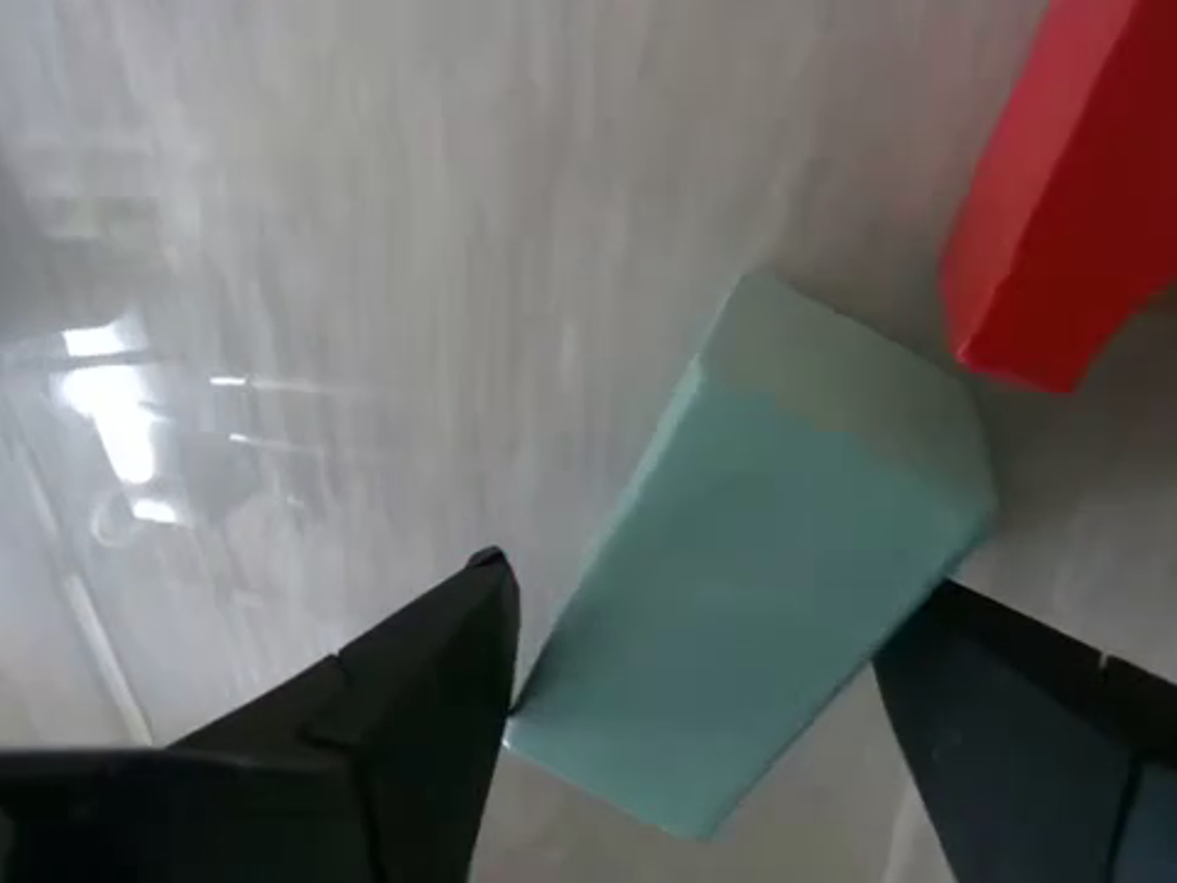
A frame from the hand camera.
> What distance separates the red arch block at (1121,172) from the camera, in centimetres?
5.3 cm
> What distance separates the pale mint block at (756,580) from the camera, in centimetres?
7.8 cm
> Can I get the width of the pale mint block at (756,580), in centimetres?
2.9 cm
> What length does the pale mint block at (756,580) have, in centimetres?
6.5 cm
> Find the real distance, not the image one, between the pale mint block at (756,580) and the red arch block at (1121,172). Report lengths in centimetres.
4.5 cm
